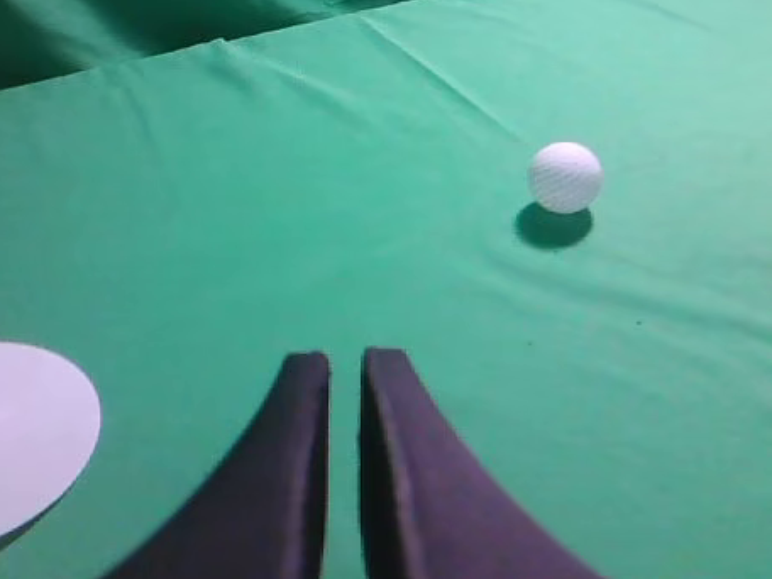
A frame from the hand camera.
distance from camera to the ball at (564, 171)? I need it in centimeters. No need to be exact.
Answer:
about 45 cm
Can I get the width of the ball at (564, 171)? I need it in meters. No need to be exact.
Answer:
about 0.04 m
